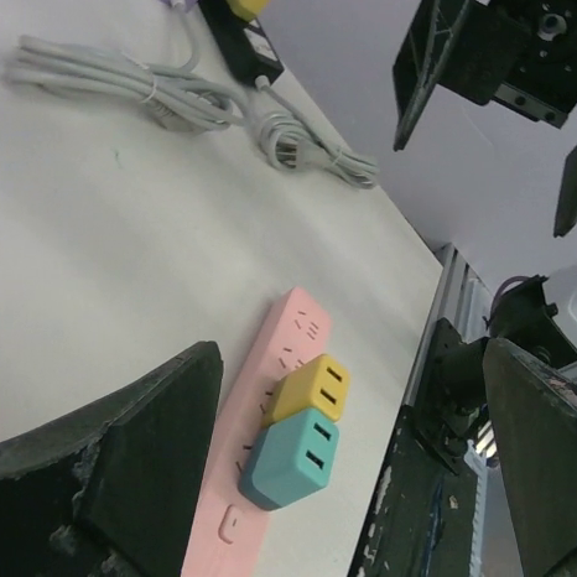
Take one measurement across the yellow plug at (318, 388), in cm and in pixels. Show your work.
Physical size ≈ 4.4 cm
Edge pixels: (275, 392), (347, 386)
Size in the image = √((347 − 275)² + (392 − 386)²) = 72 px
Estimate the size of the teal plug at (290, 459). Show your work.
Physical size ≈ 5.8 cm
Edge pixels: (239, 485), (339, 435)
Size in the image = √((339 − 239)² + (485 − 435)²) = 112 px
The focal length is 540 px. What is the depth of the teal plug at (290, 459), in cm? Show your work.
Distance from the camera = focal length × physical size ÷ size in the image = 540 × 5.8 ÷ 112 = 28.0 cm
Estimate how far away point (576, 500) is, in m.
0.086
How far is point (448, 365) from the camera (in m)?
0.549
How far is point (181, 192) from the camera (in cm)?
41.0
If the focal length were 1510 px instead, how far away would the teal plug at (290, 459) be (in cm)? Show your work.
Distance from the camera = focal length × physical size ÷ size in the image = 1510 × 5.8 ÷ 112 = 78.2 cm
